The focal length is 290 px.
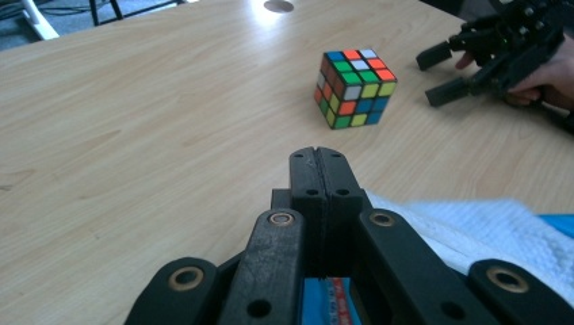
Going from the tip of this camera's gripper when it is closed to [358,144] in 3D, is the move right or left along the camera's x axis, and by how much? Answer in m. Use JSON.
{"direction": "right", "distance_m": 0.062}

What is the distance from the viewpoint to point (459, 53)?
0.435 m

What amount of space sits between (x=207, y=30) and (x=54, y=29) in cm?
146.7

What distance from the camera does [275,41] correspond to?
1.329ft

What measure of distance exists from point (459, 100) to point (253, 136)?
0.261 meters

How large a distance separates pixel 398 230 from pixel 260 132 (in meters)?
0.235

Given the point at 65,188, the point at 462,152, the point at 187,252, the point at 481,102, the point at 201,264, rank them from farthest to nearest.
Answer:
the point at 481,102 → the point at 462,152 → the point at 65,188 → the point at 187,252 → the point at 201,264

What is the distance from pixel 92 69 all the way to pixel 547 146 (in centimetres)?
51.6

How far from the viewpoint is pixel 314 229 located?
3.20 inches

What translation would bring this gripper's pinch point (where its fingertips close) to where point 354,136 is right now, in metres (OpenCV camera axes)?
(0.060, -0.033, 0.190)

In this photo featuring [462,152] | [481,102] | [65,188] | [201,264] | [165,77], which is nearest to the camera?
[201,264]

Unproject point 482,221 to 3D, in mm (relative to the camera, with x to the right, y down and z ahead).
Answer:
(161, 49, 238)

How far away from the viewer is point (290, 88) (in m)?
0.340

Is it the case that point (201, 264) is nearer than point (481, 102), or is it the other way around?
point (201, 264)

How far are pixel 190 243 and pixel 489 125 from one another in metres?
0.344

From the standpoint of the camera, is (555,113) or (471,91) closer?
(471,91)

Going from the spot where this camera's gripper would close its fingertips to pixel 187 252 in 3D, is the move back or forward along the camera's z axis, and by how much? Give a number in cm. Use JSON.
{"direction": "forward", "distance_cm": 9.8}

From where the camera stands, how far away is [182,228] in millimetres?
221

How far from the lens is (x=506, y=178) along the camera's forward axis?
288mm

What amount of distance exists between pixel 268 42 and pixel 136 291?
33.3 cm

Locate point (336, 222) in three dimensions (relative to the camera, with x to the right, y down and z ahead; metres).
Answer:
(0.014, 0.017, 0.080)

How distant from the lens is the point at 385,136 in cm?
30.7

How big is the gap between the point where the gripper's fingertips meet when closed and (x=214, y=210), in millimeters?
142

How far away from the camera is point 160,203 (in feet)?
0.760

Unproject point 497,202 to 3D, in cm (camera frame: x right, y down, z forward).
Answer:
(19.0, 3.6, 26.0)

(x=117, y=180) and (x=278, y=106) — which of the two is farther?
(x=278, y=106)

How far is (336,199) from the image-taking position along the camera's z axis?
0.259ft
